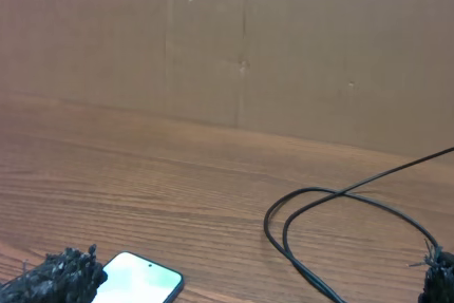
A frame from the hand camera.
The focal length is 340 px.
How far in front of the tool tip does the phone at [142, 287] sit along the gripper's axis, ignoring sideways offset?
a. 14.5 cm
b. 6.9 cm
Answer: a.
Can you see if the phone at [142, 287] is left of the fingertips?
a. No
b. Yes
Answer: b.
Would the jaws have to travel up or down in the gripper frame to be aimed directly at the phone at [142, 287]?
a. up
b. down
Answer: b.
